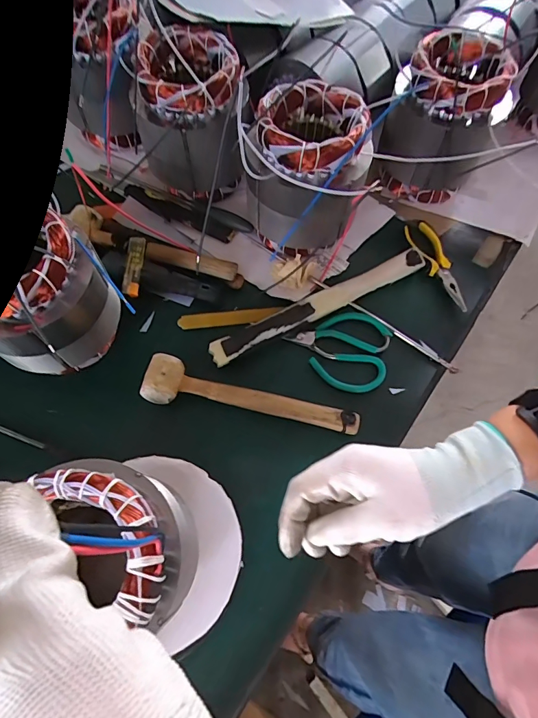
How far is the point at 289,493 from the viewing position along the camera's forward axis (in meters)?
0.30

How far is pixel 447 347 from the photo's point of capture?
1.820 ft

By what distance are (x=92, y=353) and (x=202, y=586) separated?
1.015ft

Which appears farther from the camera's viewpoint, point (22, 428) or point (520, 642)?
point (22, 428)

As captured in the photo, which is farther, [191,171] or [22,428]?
[191,171]

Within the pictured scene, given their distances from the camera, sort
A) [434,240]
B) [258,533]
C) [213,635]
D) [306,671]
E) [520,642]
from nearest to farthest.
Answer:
1. [520,642]
2. [213,635]
3. [258,533]
4. [434,240]
5. [306,671]

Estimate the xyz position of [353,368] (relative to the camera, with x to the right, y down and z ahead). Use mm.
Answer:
(111, 12, 543)

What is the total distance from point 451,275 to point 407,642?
1.682ft

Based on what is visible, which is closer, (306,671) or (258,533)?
(258,533)

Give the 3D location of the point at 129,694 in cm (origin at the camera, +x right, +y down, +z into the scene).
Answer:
(-3.1, 7.5, 9.2)

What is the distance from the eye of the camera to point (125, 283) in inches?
21.76

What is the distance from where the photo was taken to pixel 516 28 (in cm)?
62.5

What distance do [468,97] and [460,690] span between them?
0.68 meters

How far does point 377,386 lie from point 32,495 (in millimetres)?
454

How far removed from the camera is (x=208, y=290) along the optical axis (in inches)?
22.57

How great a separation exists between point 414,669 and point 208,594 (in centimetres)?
30.5

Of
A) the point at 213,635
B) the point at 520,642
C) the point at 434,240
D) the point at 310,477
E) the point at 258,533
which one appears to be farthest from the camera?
the point at 434,240

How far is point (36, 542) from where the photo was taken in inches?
4.68

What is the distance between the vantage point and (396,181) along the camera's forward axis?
2.195ft

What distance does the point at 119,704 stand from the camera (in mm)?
90

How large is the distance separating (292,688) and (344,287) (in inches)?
41.92

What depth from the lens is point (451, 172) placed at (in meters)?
0.56

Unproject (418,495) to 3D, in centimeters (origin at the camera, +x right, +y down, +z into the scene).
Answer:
(10.2, 9.3, 27.9)
